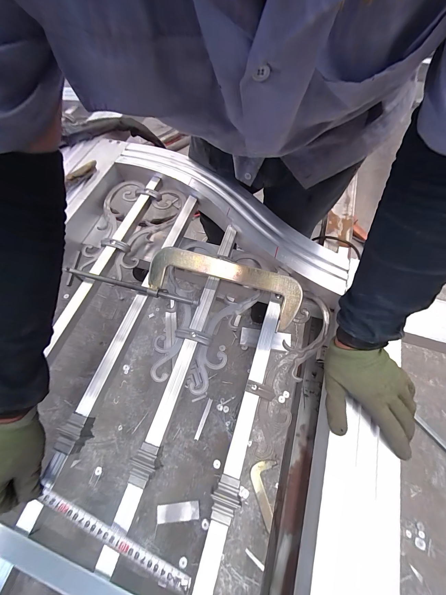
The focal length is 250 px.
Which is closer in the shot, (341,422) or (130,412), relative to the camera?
(341,422)

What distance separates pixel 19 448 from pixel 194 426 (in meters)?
0.72

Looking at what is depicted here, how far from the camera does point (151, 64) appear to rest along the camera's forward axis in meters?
0.20

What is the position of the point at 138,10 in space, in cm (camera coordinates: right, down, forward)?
(-5.9, -19.9, 17.1)

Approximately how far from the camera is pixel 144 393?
3.291 ft

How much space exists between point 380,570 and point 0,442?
0.49 metres

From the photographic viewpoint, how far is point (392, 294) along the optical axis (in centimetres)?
30.7

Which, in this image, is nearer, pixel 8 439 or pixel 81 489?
pixel 8 439

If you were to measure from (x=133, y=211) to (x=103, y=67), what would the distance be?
0.48 metres

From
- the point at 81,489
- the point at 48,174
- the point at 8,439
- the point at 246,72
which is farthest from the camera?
the point at 81,489

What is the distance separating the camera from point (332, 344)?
0.41m

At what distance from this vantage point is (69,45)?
17.9cm

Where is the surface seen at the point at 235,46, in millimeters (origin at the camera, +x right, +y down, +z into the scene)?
(9, -182, 180)

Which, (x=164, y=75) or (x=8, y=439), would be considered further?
(x=8, y=439)

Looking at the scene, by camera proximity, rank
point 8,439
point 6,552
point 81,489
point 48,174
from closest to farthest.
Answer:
point 48,174 → point 8,439 → point 6,552 → point 81,489

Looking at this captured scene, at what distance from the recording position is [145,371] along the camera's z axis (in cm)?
105.0

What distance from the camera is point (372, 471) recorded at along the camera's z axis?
0.36m

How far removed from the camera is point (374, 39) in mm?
180

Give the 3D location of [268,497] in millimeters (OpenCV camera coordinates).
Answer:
(153, 679, 840)

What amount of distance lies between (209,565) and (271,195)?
69.6cm

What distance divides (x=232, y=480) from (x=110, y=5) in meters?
0.52

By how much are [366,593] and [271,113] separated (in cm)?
55.2

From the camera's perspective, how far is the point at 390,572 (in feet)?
1.00
